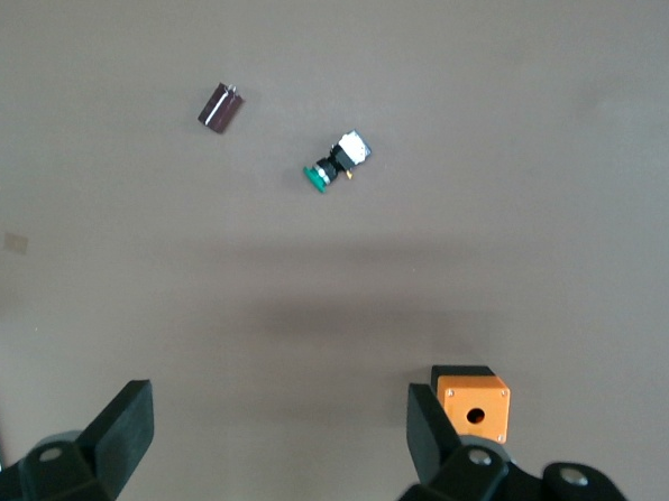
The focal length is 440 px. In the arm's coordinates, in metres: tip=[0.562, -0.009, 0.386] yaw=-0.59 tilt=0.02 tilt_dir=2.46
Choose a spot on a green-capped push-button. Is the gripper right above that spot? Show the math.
Green-capped push-button: at (332, 165)
Going straight down, the gripper lands at: (306, 247)
Offset right in the image ≈ 0.033 m
Offset up in the image ≈ 0.100 m
Image right, in the arm's axes = (cos(yaw), sin(yaw)) = (cos(-0.59), sin(-0.59)) = (0.831, -0.556)
Image up, in the arm's axes = (-sin(yaw), cos(yaw)) = (0.556, 0.831)
Move = offset right · image right + offset up · image up = 0.033 · (0.831, -0.556) + 0.100 · (0.556, 0.831) = (0.083, 0.065) m
Goal = tip + move = (0.562, -0.009) + (0.083, 0.065) = (0.645, 0.056) m
Length of the move = √(0.083² + 0.065²) = 0.105 m
Lined up (within 0.02 m)? 0.105 ≥ 0.02, so no
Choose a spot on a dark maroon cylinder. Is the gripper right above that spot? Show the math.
Dark maroon cylinder: at (220, 108)
Going straight down, the gripper lands at: (306, 247)
Offset right in the image ≈ -0.097 m
Offset up in the image ≈ 0.168 m
Image right, in the arm's axes = (cos(yaw), sin(yaw)) = (cos(-0.59), sin(-0.59)) = (0.831, -0.556)
Image up, in the arm's axes = (-sin(yaw), cos(yaw)) = (0.556, 0.831)
Move = offset right · image right + offset up · image up = -0.097 · (0.831, -0.556) + 0.168 · (0.556, 0.831) = (0.013, 0.194) m
Goal = tip + move = (0.562, -0.009) + (0.013, 0.194) = (0.575, 0.185) m
Length of the move = √(0.013² + 0.194²) = 0.194 m
Lined up (within 0.02 m)? 0.194 ≥ 0.02, so no
